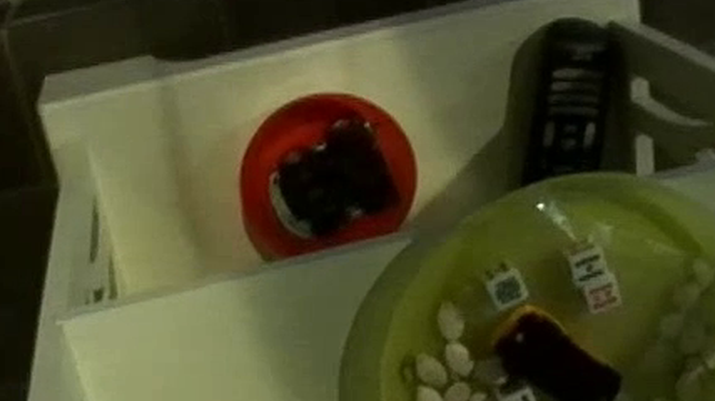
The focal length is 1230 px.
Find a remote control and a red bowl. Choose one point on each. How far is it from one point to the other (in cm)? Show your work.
Remote control: at (568, 101), depth ≈ 82.0 cm
Red bowl: at (316, 121), depth ≈ 80.5 cm
Gap in the image plane ≈ 16.9 cm
Depth gap = 82.0 − 80.5 = 1.5 cm
Total distance = √(gap in the image plane² + depth gap²) = √(16.9² + 1.5²) = 17.0 cm
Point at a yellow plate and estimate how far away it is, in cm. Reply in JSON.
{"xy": [633, 328], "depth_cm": 56.6}
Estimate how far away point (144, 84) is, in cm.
81.4
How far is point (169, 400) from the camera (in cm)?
56.7
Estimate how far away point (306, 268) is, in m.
0.55
